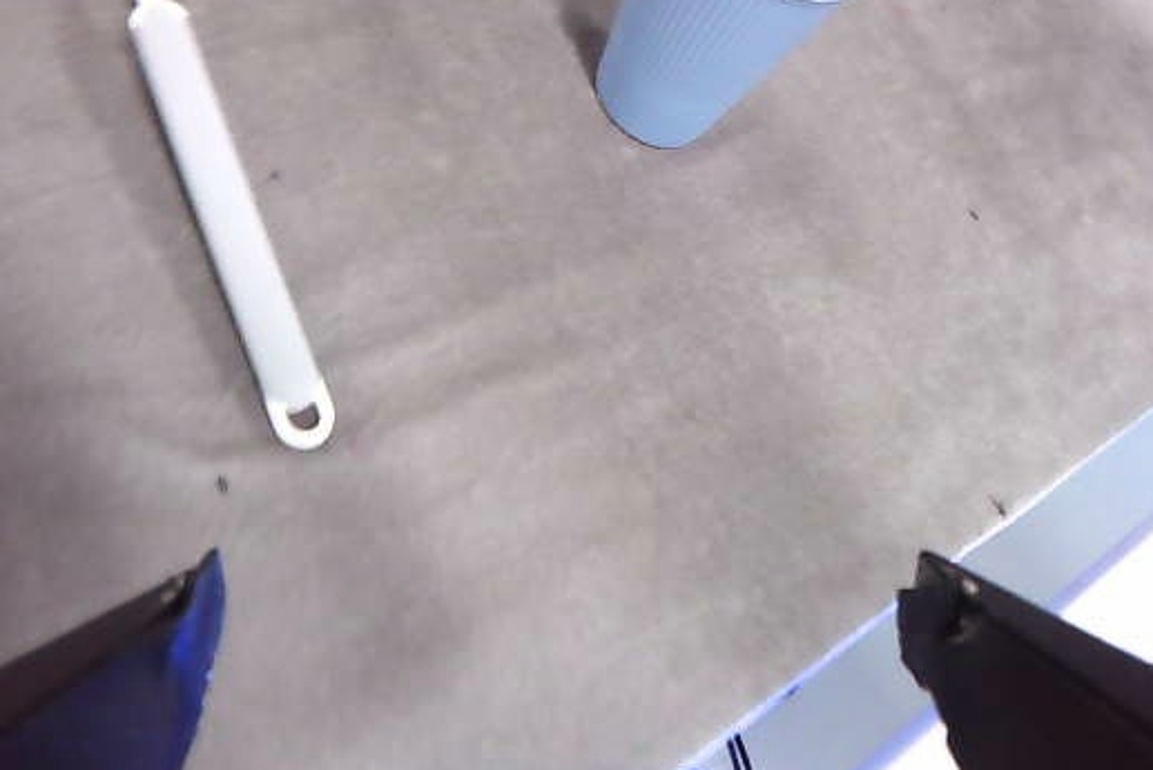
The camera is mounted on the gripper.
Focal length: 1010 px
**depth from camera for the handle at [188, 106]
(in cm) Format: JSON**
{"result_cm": 35}

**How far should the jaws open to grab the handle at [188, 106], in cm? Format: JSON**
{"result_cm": 2}

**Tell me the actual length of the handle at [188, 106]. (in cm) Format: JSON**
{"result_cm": 17}

